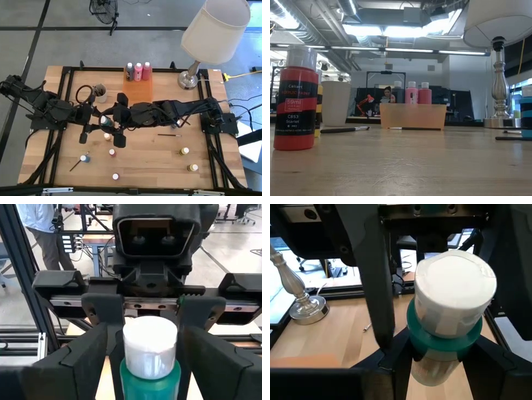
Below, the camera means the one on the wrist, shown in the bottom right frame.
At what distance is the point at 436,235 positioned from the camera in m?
0.124

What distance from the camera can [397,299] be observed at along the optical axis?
28.71 inches

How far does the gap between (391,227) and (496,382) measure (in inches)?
4.07

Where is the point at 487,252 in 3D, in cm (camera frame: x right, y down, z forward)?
(5.1, -3.0, 10.0)

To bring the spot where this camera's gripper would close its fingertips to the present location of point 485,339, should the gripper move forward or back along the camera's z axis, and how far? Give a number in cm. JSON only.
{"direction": "back", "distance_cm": 2.7}

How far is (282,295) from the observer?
2.377 m

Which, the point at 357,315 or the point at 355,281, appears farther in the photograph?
the point at 355,281

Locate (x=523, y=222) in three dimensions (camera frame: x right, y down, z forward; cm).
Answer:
(5.0, -3.3, 6.8)

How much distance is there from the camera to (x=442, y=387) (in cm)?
43.7

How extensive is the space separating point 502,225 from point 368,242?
0.062 metres

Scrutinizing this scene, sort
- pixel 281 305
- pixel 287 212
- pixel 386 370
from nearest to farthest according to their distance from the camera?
1. pixel 386 370
2. pixel 287 212
3. pixel 281 305

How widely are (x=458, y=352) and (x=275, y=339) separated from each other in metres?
0.715

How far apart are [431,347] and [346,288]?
2.532 feet

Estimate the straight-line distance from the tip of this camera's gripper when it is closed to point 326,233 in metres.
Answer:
0.099

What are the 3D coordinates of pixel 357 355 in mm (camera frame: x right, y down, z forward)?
(-130, 163, 543)

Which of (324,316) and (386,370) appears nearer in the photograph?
(386,370)

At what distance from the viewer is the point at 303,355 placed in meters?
0.569

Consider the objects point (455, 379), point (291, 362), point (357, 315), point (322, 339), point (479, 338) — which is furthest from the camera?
point (357, 315)

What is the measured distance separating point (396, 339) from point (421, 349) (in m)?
0.015

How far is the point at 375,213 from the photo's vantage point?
76 mm

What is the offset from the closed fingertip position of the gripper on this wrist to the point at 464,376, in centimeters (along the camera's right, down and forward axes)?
(14.6, 17.8, 34.4)

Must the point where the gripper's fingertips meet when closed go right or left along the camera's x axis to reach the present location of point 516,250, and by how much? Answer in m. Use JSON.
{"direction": "right", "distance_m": 0.024}

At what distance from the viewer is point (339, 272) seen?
2599 mm

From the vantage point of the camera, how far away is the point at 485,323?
587mm

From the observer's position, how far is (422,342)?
7.1cm

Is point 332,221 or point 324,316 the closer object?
point 332,221

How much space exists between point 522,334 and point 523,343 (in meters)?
1.717
